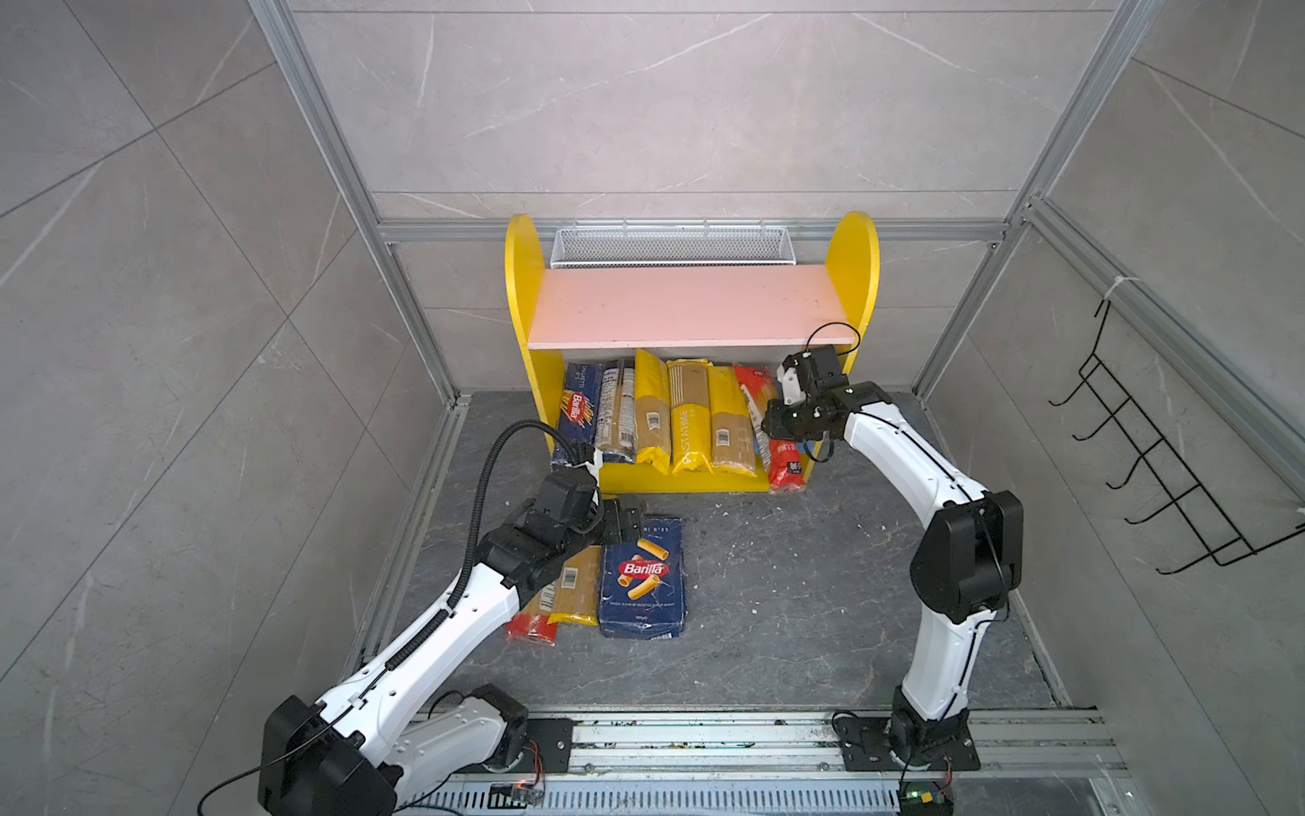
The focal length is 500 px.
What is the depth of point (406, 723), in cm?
43.9
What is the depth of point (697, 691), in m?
0.803
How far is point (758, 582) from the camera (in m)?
0.920
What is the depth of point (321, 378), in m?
0.817
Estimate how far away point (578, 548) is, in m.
0.637
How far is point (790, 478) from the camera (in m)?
0.838
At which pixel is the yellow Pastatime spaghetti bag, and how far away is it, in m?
(690, 381), 1.023 m
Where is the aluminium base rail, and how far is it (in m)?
(618, 752), 0.760 m
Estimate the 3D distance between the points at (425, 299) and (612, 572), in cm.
71.5
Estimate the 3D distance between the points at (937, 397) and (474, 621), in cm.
119.2
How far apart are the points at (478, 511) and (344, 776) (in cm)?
24.5
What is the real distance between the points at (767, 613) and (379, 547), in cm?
76.0
